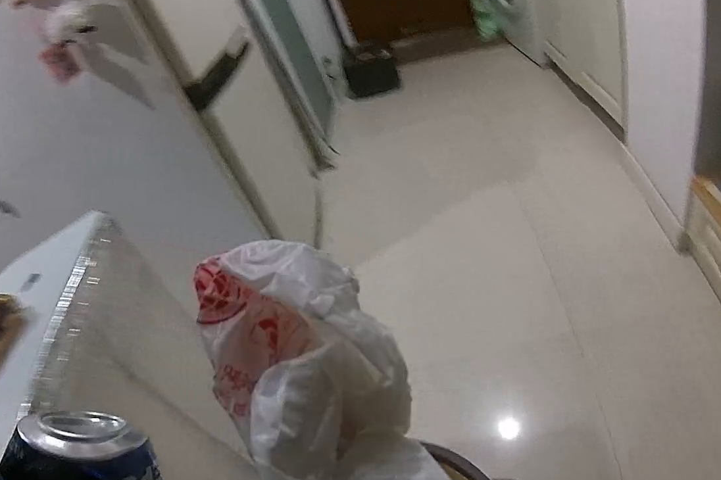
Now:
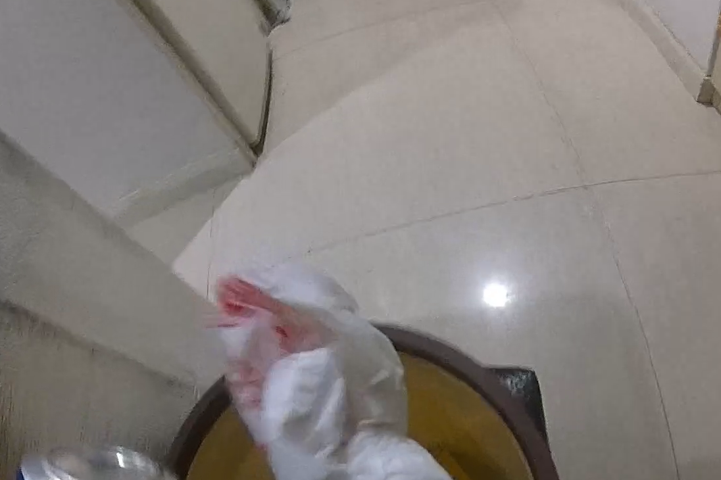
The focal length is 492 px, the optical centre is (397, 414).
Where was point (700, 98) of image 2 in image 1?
[679, 248]
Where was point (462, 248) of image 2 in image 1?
[473, 388]
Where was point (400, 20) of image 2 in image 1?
[429, 176]
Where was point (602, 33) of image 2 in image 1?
[598, 190]
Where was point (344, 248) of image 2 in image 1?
hidden
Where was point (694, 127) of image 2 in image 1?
[670, 275]
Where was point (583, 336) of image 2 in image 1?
[567, 460]
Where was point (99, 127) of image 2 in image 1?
[174, 252]
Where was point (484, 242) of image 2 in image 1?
[490, 384]
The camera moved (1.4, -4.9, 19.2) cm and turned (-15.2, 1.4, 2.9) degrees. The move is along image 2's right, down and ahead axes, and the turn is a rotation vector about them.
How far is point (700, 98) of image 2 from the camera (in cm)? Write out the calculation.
In image 1: (679, 248)
Lens distortion: too large to triangulate
Estimated depth ≈ 77.1 cm
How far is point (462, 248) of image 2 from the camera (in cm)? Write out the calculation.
In image 1: (473, 388)
Lens distortion: too large to triangulate
Estimated depth ≈ 84.2 cm
